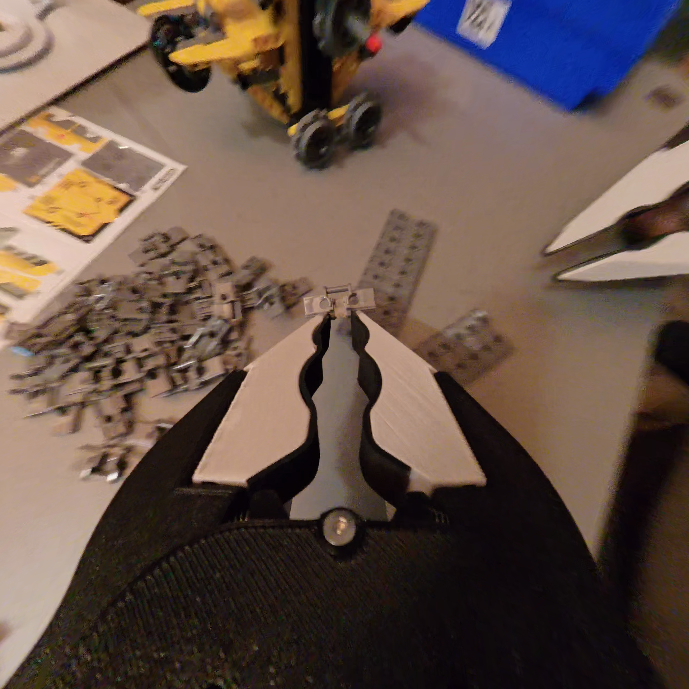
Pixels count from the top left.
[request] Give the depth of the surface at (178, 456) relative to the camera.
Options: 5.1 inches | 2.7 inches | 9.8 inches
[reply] 2.7 inches
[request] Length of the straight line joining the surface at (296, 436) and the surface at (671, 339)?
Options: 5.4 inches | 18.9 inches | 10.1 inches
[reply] 18.9 inches
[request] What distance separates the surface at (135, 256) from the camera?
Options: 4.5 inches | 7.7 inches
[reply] 7.7 inches
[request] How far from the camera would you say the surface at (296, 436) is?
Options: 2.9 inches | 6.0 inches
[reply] 2.9 inches
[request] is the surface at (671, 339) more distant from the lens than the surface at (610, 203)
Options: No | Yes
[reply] Yes
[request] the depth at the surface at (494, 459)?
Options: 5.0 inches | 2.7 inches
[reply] 2.7 inches
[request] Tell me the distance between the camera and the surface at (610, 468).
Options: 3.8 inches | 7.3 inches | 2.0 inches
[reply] 7.3 inches
